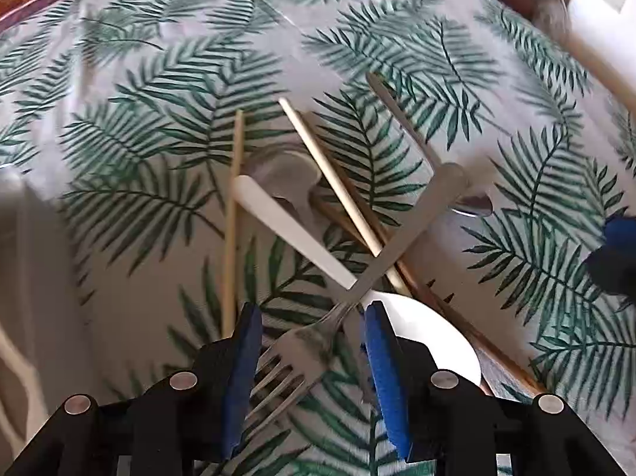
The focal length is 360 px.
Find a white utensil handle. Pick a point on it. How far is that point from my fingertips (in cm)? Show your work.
Where the fingertips would meet: at (313, 316), depth ≈ 13.1 cm
White utensil handle: at (254, 200), depth ≈ 18.2 cm
Ahead = object depth − fingertip depth = 18.2 − 13.1 = 5.1 cm
Right of the fingertips ≈ -3.0 cm
Down from the fingertips ≈ -4.6 cm
Distance = √(ahead² + right² + down²) = √(5.1² + (-3.0)² + (-4.6)²) = 7.5 cm
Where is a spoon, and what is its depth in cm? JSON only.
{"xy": [473, 205], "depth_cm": 19.8}
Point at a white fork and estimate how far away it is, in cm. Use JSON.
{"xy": [300, 354], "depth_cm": 15.7}
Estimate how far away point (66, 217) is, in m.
0.19
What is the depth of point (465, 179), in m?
0.21
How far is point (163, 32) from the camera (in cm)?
29.0
